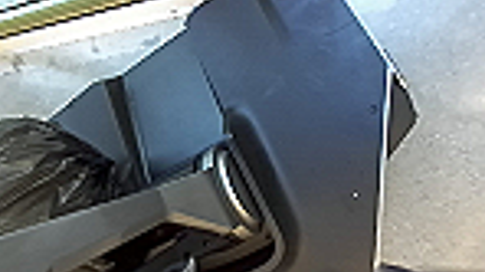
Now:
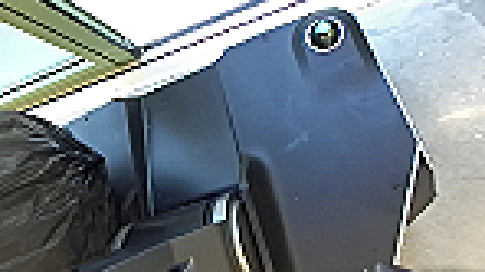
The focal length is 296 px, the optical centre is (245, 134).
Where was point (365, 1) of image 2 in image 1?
out of view
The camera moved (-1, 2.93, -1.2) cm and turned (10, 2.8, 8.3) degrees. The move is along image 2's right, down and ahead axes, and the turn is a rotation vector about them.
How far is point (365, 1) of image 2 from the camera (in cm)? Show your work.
In image 1: out of view, so can't triangulate
Depth by eye ≈ 70.0 cm
